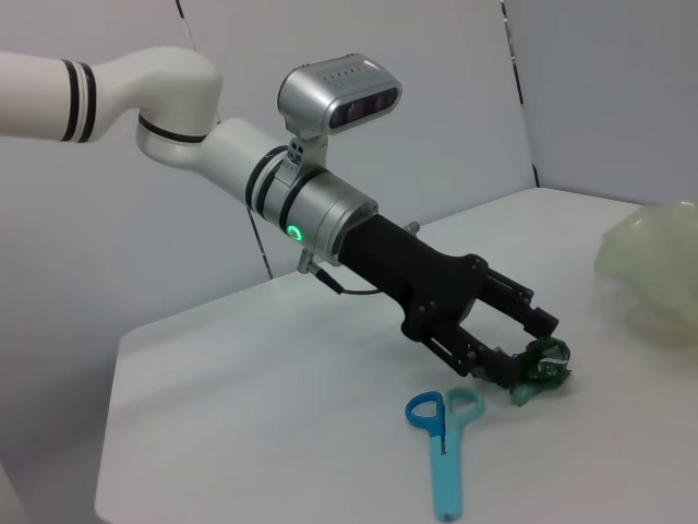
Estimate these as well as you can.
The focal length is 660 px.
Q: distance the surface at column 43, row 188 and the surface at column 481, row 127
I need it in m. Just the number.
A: 0.568
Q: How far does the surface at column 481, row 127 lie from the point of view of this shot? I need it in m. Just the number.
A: 0.921
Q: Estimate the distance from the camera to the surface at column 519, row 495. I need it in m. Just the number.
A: 0.357
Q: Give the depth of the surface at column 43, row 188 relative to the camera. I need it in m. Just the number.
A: 0.784
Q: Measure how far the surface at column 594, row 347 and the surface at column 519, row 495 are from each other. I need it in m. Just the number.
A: 0.163
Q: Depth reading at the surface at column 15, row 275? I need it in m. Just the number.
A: 0.798
